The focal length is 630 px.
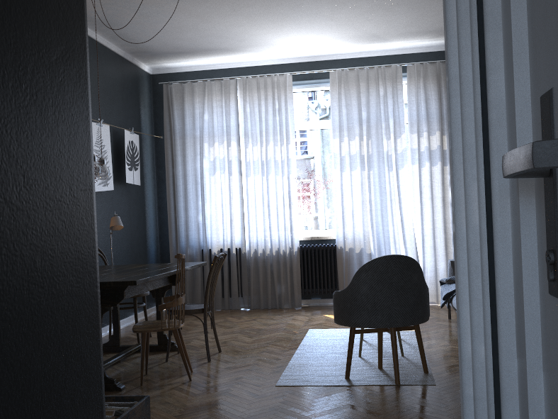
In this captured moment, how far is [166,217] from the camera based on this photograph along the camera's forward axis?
787 centimetres

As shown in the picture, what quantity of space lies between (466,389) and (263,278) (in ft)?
22.1

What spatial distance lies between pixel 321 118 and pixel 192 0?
2704 mm

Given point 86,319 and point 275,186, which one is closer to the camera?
point 86,319

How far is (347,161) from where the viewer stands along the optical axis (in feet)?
24.1

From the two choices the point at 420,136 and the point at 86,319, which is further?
the point at 420,136

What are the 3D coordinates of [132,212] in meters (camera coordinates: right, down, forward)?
(-1.65, 0.03, 7.11)

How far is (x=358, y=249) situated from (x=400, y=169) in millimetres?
1039

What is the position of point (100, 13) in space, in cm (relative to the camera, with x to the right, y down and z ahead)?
(-162, -178, 577)

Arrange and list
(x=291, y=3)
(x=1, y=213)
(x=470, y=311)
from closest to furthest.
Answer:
(x=470, y=311), (x=1, y=213), (x=291, y=3)

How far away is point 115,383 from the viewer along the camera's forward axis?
13.3ft

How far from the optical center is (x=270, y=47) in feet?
23.3

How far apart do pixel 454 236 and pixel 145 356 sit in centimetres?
395

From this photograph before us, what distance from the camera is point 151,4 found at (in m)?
5.58

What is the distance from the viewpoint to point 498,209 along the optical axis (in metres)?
0.76

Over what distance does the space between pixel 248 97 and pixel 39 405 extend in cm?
610

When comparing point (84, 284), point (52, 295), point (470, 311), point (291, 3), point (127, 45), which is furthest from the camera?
point (127, 45)

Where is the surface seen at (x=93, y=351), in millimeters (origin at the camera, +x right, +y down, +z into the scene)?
(-602, 461, 2042)

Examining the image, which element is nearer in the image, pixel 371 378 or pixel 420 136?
pixel 371 378

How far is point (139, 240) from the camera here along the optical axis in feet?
23.8

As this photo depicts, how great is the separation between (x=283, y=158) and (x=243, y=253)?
48.4 inches

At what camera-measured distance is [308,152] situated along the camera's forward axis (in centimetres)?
781

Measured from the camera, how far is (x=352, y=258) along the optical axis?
733cm
